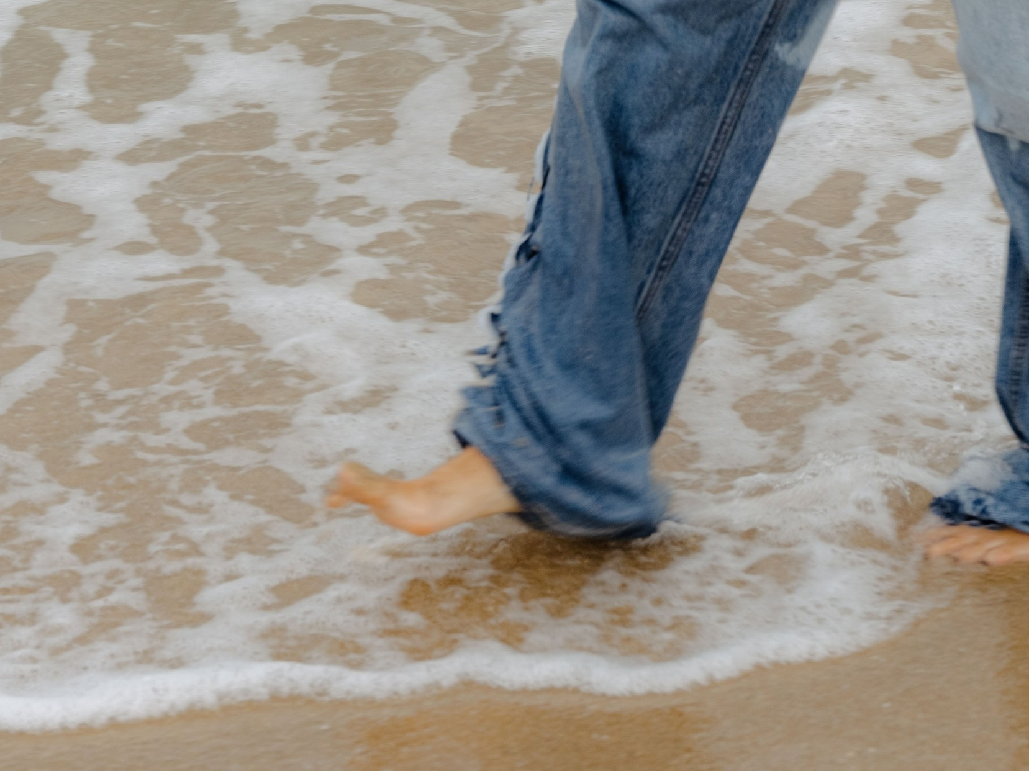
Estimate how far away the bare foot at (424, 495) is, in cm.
392.2
